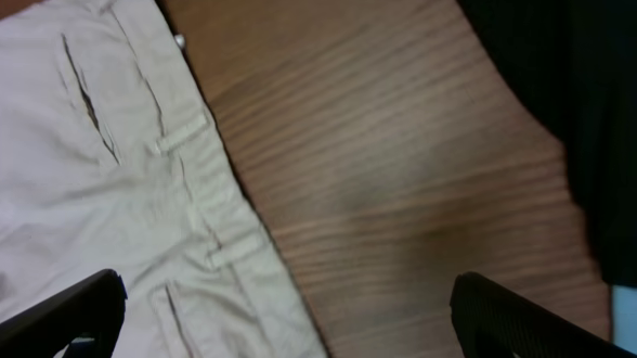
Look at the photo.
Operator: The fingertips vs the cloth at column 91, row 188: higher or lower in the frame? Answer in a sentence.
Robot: In the frame, the fingertips appear lower than the cloth at column 91, row 188.
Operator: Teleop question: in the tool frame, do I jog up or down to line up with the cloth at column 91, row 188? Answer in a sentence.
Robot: For pointing at the cloth at column 91, row 188, the required vertical shift in the end effector's frame is down.
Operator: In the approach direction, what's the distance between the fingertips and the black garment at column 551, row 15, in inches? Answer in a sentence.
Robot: The approach depth from the fingertips to the black garment at column 551, row 15 is about 5.9 inches.
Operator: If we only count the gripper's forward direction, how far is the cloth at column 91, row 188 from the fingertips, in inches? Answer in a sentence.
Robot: Along where the gripper points, the separation between its tips and the cloth at column 91, row 188 is 8.4 inches.
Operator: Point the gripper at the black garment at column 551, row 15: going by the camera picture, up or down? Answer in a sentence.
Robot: In the wrist camera image, pointing straight at the black garment at column 551, row 15 requires the gripper to move up.
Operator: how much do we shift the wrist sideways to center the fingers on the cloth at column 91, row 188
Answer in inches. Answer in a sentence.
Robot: The off-center distance of the cloth at column 91, row 188 from the gripper centerline is 7.2 inches to the left.
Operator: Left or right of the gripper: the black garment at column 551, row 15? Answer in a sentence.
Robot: Horizontally, the black garment at column 551, row 15 is offset from the gripper to the right.
